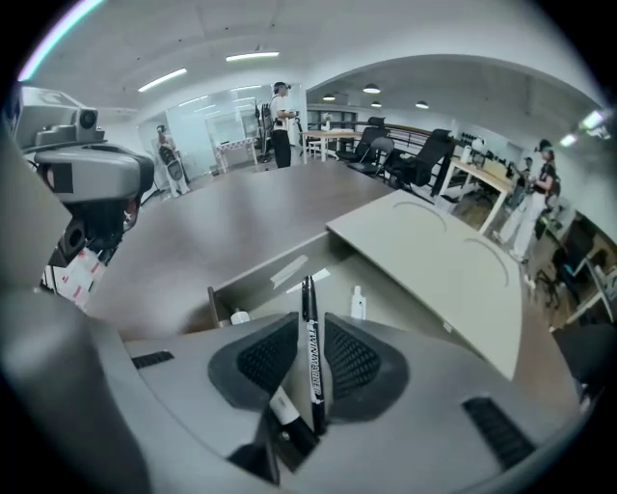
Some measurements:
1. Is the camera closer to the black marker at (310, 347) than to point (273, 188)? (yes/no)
yes
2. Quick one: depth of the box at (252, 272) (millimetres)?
Close to 135 millimetres.
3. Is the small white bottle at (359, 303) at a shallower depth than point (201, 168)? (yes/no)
yes
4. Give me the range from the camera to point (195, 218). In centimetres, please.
That's 29.1 centimetres.
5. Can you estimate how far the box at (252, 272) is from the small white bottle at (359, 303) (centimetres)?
Close to 10.9 centimetres.
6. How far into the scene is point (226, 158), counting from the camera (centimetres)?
It's roughly 348.4 centimetres from the lens.
